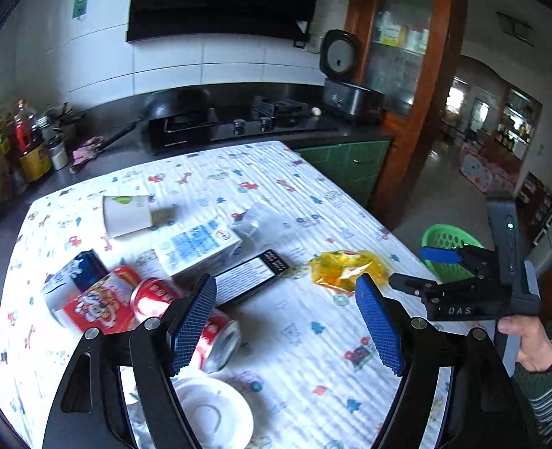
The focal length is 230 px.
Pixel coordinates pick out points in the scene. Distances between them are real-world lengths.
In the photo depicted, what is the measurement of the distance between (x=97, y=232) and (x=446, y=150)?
549.4 cm

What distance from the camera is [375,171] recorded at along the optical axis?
1.146 m

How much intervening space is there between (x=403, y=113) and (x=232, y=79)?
91.7 centimetres

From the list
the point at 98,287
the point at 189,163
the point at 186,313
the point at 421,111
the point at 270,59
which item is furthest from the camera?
the point at 270,59

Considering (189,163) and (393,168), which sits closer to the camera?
(189,163)

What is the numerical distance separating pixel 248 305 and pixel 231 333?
0.260ft

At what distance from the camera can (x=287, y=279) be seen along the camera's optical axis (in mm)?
310

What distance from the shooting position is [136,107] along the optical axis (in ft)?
2.603

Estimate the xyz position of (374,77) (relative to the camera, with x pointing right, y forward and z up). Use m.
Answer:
(0.570, 1.062, 0.861)

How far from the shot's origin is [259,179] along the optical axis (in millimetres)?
496

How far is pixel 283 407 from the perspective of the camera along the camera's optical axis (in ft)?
0.597

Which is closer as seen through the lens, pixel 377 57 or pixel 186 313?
pixel 186 313

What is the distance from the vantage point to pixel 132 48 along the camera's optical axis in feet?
1.995

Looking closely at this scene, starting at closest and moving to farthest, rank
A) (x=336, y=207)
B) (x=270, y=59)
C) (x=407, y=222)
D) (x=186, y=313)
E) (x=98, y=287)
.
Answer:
1. (x=186, y=313)
2. (x=98, y=287)
3. (x=336, y=207)
4. (x=270, y=59)
5. (x=407, y=222)

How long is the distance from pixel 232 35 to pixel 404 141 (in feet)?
3.336

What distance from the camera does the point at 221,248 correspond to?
286mm

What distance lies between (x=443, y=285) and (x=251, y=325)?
212mm

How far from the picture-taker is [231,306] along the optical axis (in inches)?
10.61

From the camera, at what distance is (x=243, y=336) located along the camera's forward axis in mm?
241

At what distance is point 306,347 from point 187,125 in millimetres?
775

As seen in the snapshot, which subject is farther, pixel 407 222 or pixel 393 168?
pixel 407 222

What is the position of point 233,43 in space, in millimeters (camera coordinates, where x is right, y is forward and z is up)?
(-212, 825, 852)

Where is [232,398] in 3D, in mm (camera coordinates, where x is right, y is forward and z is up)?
(-45, 176, -170)
